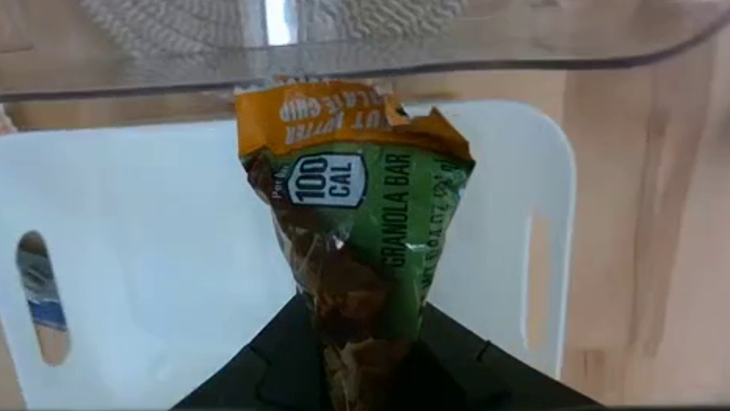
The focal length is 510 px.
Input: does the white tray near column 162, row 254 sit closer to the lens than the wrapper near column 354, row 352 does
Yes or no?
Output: No.
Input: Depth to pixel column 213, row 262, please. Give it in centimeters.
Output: 24.3 cm or so.
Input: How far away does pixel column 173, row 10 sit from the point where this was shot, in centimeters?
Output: Looks like 21.0 cm.
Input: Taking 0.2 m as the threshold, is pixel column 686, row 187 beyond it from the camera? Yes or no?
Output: Yes.
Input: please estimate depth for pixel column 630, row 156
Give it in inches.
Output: I'd say 9.3 in.
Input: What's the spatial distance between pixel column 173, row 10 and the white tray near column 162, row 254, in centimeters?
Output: approx 11.3 cm
